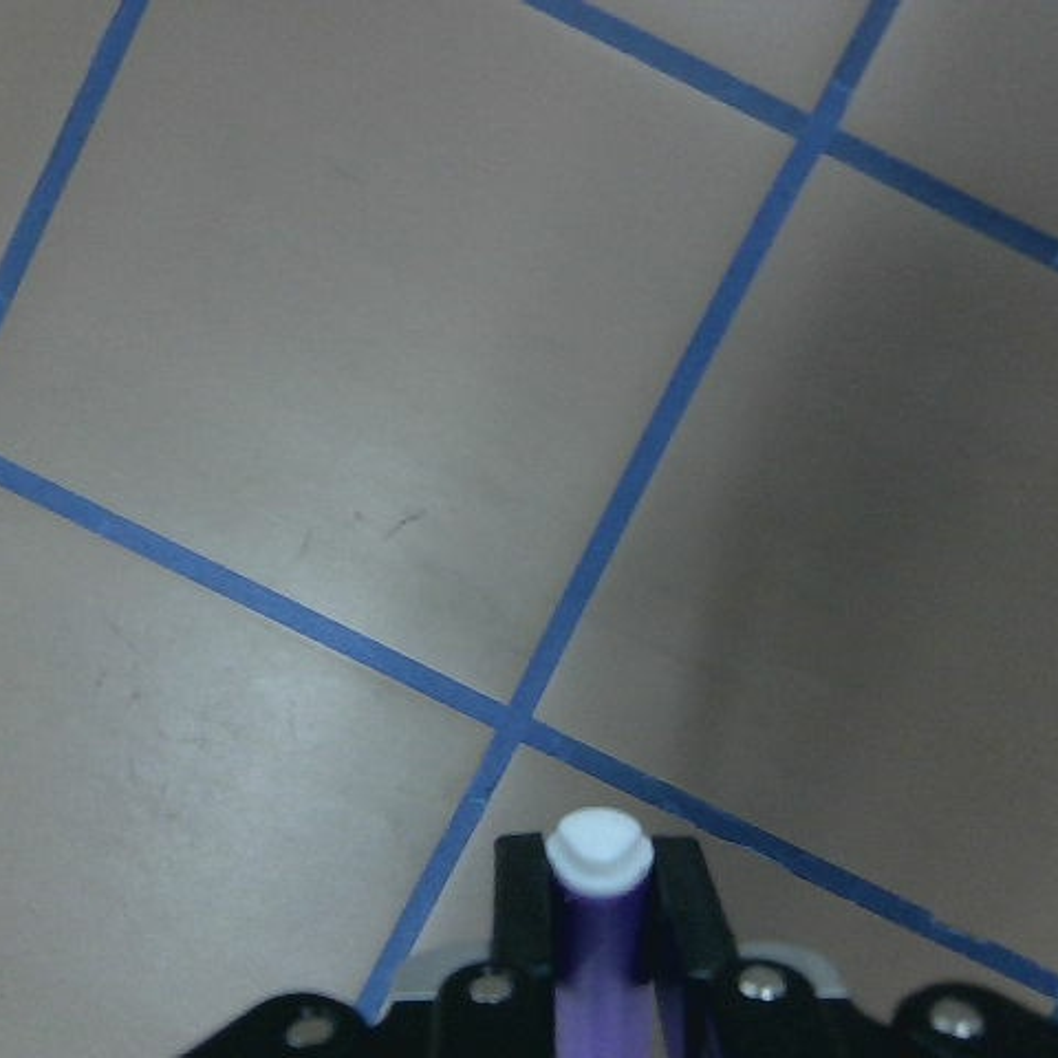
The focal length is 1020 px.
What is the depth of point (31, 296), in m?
0.379
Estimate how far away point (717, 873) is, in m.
0.389
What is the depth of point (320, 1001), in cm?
10.9
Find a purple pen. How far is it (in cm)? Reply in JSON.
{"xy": [596, 849], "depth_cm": 14.7}
